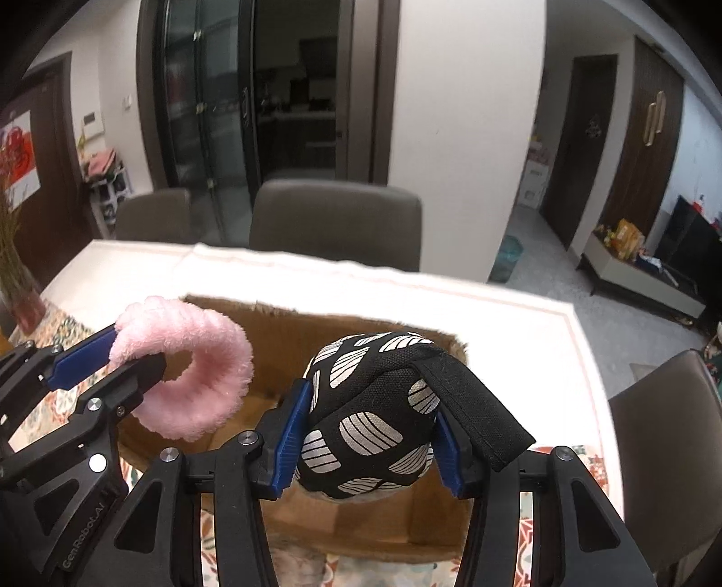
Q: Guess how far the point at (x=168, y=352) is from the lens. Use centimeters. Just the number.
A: 10.4
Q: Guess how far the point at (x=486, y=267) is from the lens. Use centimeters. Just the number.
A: 135.4
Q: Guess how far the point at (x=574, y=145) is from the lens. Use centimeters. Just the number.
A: 186.2
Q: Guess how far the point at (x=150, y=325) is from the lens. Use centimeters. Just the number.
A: 9.5
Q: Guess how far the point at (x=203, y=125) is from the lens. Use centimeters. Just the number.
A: 113.9
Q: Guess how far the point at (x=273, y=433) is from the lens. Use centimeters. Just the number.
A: 8.3
